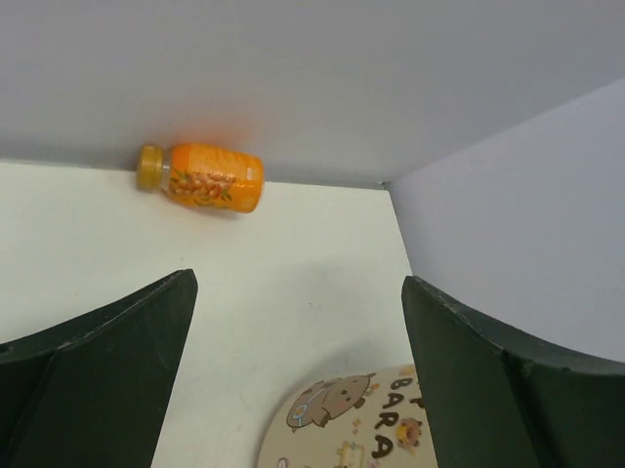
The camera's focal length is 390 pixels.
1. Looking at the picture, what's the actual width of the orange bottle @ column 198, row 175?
About 5.9 centimetres.
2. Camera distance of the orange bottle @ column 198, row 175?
About 35.9 centimetres.
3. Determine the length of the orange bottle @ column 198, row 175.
About 11.7 centimetres.
